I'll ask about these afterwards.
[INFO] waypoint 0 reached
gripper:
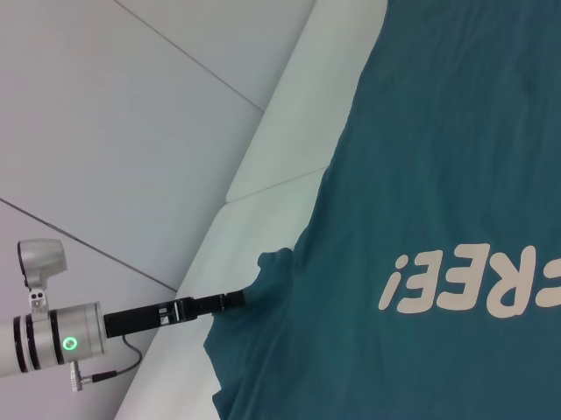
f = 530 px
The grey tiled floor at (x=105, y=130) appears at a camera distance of 34.9 inches.
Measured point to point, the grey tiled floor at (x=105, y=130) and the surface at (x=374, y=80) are 18.2 inches apart.
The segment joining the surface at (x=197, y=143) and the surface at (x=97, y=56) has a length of 8.6 inches.
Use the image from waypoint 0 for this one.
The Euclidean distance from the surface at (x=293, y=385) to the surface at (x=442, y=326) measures 6.3 inches.
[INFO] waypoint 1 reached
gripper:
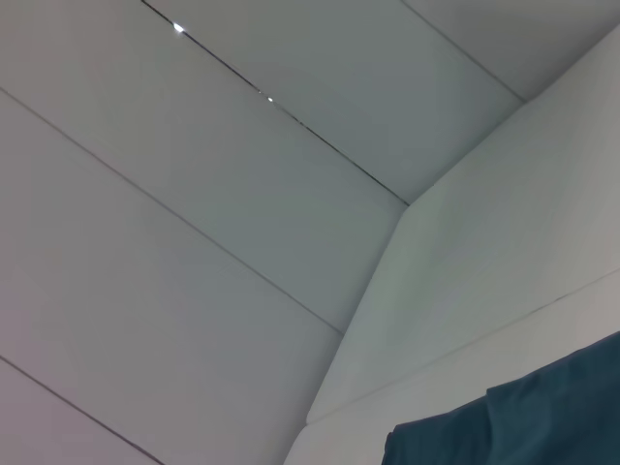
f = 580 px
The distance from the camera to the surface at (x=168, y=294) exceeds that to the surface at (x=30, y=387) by 6.1 inches.
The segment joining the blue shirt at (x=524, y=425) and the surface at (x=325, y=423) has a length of 19.5 inches.
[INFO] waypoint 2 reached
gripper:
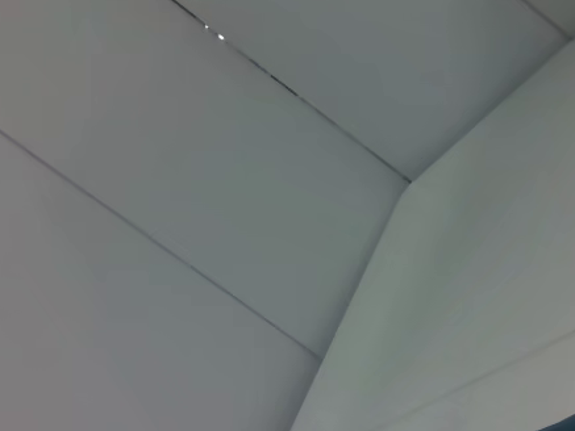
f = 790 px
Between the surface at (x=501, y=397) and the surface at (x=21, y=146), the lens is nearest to the surface at (x=501, y=397).
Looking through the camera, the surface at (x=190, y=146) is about 48.7 inches away.
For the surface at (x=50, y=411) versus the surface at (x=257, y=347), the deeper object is the surface at (x=257, y=347).
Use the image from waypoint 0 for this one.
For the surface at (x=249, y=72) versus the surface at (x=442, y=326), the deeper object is the surface at (x=249, y=72).
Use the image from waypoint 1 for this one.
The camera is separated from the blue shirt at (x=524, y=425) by 19.0 inches.
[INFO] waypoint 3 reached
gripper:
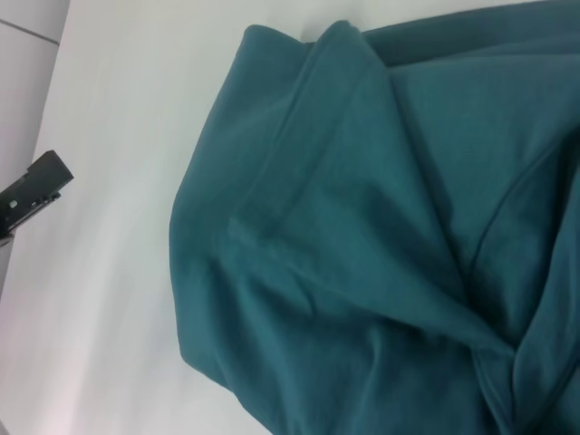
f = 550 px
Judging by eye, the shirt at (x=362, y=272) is 9.1 inches from the camera.
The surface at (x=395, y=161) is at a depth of 9.2 inches.
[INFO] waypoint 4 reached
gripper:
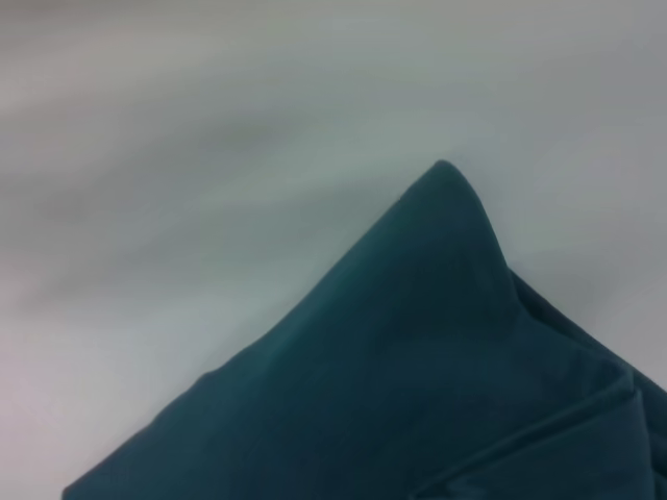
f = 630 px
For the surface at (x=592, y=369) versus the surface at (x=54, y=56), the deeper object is the surface at (x=54, y=56).
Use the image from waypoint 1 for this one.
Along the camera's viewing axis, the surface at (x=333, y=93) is 48.7 inches out.
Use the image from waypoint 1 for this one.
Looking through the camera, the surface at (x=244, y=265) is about 45.4 inches away.
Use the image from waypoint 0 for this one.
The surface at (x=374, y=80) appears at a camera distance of 26.6 inches.
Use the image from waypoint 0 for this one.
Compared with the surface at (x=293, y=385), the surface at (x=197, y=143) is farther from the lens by 19.5 inches.
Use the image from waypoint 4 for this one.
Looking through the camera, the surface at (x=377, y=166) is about 13.6 inches away.
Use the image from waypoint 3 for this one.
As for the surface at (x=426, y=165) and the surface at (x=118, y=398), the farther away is the surface at (x=118, y=398).
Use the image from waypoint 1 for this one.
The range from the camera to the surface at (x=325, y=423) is 36.6 inches.
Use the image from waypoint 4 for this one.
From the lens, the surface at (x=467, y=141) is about 13.8 inches away.
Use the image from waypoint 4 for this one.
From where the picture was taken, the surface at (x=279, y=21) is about 16.7 inches away.
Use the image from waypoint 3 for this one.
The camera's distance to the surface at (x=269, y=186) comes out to 10.3 inches.
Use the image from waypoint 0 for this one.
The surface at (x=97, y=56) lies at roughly 35.1 inches from the camera.
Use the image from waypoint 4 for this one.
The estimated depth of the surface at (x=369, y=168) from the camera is 13.6 inches.
